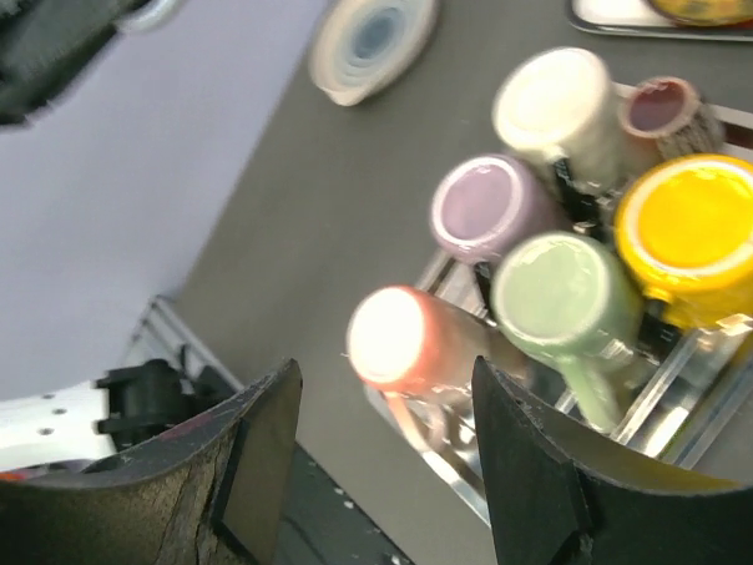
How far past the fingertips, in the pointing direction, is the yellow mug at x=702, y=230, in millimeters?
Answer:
I'd say 122 mm.
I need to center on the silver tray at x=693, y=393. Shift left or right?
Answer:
Pretty sure it's right.
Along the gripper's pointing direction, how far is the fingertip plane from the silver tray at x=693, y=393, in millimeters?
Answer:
Roughly 79 mm.
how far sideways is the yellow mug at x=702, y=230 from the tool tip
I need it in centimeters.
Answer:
17.2 cm to the right.
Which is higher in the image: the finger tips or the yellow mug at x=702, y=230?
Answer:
The yellow mug at x=702, y=230 is higher in the image.
